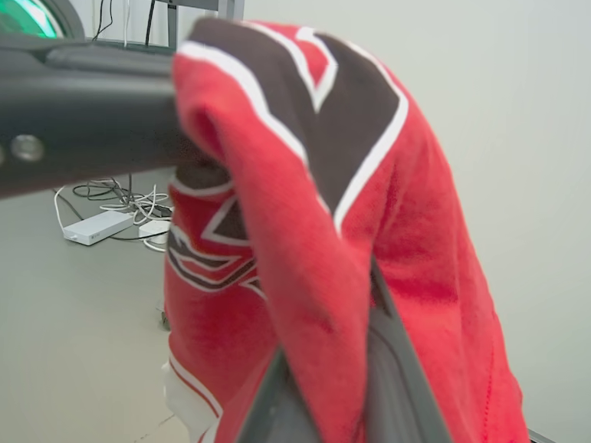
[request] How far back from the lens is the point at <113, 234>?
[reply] About 125.7 cm.
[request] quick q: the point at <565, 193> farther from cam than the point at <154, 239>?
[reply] No.
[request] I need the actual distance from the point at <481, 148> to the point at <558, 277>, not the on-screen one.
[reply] About 23.0 cm.
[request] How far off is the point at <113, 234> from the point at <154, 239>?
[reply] About 12.8 cm.
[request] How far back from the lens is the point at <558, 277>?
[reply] About 51.4 cm.
